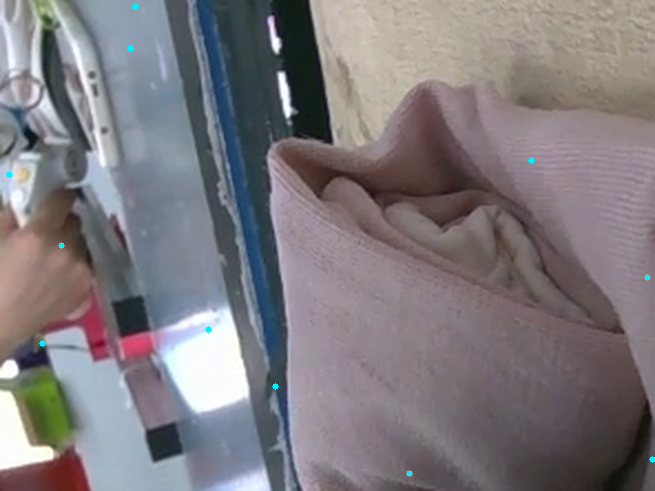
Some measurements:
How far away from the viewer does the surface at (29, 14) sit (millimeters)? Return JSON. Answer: {"estimate_mm": 994}
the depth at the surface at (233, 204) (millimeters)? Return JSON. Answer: {"estimate_mm": 300}
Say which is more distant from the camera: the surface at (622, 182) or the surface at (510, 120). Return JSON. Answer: {"estimate": "surface at (510, 120)"}
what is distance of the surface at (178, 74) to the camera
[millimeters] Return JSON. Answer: {"estimate_mm": 333}
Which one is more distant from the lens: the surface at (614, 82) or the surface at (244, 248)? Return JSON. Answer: {"estimate": "surface at (244, 248)"}
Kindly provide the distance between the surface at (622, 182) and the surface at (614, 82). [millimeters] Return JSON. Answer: {"estimate_mm": 18}
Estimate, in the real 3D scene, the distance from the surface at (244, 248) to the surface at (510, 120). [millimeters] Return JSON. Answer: {"estimate_mm": 198}
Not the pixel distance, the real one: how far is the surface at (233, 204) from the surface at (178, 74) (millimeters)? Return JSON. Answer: {"estimate_mm": 59}
